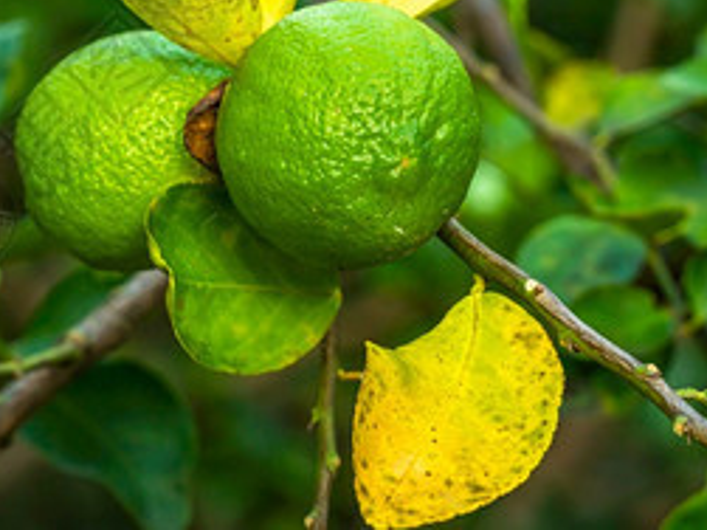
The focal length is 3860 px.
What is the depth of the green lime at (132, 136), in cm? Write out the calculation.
Endpoints: (128, 32), (128, 271)
Real size ≈ 4.7 cm
Size in pixels = 271 − 32 = 239 px
Depth = focal length × real size / size in pixels = 3860 × 4.7 / 239 = 75.9 cm
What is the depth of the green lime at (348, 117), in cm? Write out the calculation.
Endpoints: (214, 134), (481, 134)
Real size ≈ 5.0 cm
Size in pixels = 481 − 214 = 267 px
Depth = focal length × real size / size in pixels = 3860 × 5.0 / 267 = 72.3 cm
